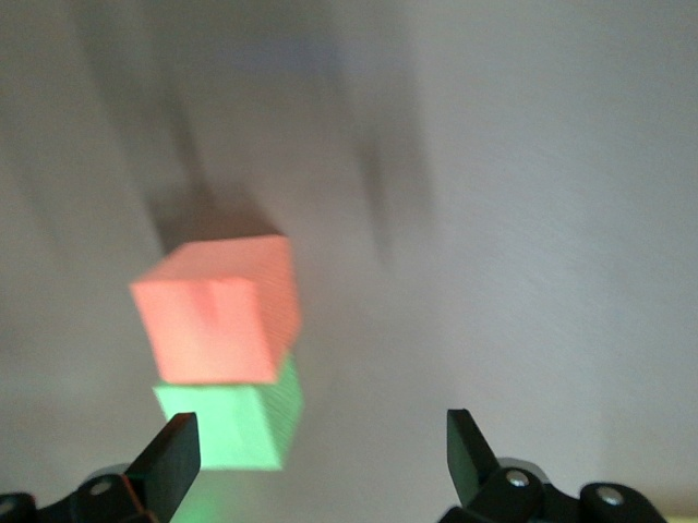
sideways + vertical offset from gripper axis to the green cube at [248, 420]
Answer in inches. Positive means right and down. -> [-1.8, 1.3]
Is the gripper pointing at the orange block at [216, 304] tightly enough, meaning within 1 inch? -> No.
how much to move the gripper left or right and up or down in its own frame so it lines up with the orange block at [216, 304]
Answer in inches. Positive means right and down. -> [-2.1, -1.4]
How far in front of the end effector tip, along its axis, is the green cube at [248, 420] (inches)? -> 2.5
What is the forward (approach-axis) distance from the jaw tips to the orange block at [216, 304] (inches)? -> 1.7
